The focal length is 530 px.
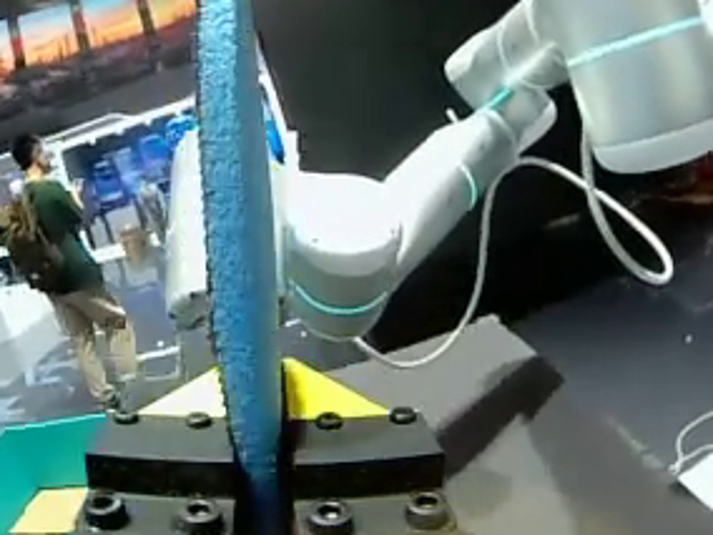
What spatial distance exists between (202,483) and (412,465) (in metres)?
0.035

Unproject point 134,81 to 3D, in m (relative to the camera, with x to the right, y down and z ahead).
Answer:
(-2.755, -2.262, 5.904)

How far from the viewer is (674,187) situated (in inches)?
131.27

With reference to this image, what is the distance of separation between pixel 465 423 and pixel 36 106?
683.6 cm

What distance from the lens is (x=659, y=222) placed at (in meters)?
3.161

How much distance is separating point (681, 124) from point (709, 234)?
9.895 ft

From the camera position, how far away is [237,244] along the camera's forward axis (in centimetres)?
7.9

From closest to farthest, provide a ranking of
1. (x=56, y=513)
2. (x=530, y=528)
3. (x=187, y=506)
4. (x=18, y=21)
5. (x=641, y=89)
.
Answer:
(x=187, y=506)
(x=641, y=89)
(x=530, y=528)
(x=56, y=513)
(x=18, y=21)

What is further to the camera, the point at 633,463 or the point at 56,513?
the point at 56,513

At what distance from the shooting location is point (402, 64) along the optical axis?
86.90 inches

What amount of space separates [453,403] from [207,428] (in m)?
0.779

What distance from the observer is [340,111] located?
222.1cm

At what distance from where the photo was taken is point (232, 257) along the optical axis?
0.079 meters

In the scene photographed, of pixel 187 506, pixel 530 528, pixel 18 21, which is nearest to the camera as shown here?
pixel 187 506

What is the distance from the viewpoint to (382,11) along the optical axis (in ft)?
7.004

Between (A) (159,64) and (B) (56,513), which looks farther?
(A) (159,64)

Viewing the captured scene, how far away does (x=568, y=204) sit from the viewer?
2.579 metres

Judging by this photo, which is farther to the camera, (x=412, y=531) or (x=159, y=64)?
(x=159, y=64)

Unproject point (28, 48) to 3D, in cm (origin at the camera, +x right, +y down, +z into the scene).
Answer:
(-421.2, -269.5, 548.0)

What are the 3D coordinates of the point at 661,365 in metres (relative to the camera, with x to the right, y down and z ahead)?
(1.215, 0.438, 1.852)

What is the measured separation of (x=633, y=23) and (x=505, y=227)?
2.356 metres

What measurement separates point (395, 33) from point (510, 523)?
82.20 inches

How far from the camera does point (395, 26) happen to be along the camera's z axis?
7.084 ft
